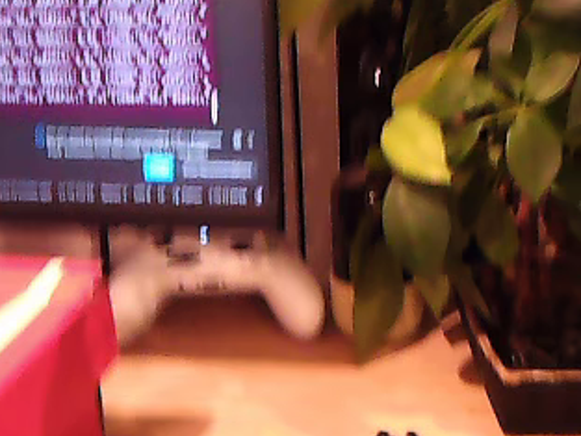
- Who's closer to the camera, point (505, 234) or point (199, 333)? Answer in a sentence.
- Point (505, 234) is in front.
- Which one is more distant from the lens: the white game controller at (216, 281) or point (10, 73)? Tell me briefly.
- The white game controller at (216, 281), I'd say.
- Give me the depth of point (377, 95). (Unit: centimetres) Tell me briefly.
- Roughly 55 cm.
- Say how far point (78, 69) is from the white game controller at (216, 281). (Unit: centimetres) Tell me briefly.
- About 20 cm, straight-line.
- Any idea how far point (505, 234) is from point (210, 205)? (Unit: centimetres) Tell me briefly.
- roughly 17 cm
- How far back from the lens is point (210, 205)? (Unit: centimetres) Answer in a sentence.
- It's about 48 cm away.
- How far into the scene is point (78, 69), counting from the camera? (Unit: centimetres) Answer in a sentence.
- It's roughly 47 cm from the lens.
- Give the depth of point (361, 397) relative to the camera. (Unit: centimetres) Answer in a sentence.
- It's 51 cm away.
